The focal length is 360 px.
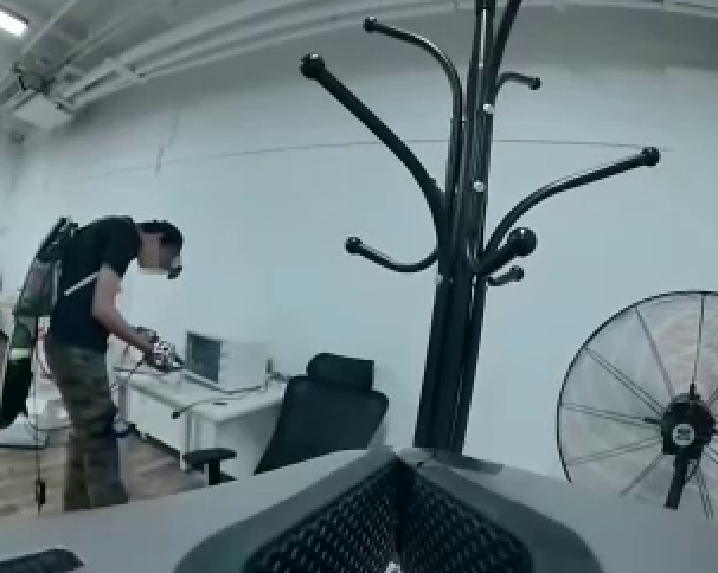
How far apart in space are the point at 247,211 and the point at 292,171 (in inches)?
14.85

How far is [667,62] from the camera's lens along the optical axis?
48.62 inches

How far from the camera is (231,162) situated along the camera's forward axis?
7.381 ft

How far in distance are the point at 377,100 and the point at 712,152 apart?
1.753 meters

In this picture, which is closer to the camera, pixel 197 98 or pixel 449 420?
pixel 449 420

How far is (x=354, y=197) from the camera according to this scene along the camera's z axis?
1849 millimetres

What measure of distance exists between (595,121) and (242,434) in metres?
2.405

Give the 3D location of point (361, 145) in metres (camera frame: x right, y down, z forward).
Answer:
(0.004, -0.769, 1.869)

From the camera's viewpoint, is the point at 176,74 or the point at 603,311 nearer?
the point at 603,311

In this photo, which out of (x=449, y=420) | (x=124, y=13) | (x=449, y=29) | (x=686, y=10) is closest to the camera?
(x=449, y=420)

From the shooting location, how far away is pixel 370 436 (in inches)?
57.85

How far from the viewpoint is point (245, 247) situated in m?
2.110

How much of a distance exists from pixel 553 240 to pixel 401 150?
1.394 m

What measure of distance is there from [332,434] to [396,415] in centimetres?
32.2

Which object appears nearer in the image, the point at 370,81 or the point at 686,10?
the point at 686,10

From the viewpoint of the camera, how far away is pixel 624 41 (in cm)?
133.7

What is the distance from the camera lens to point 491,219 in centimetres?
156.9

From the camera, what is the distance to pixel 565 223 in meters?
1.426

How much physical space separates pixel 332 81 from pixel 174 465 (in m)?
2.533

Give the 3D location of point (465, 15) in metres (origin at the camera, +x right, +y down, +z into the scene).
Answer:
(0.591, -1.588, 1.705)

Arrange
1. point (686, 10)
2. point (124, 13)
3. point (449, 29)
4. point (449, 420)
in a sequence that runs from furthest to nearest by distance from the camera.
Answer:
1. point (124, 13)
2. point (449, 29)
3. point (686, 10)
4. point (449, 420)

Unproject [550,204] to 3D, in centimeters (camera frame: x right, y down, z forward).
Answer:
(86.9, -37.0, 145.9)

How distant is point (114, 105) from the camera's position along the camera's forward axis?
10.175 ft
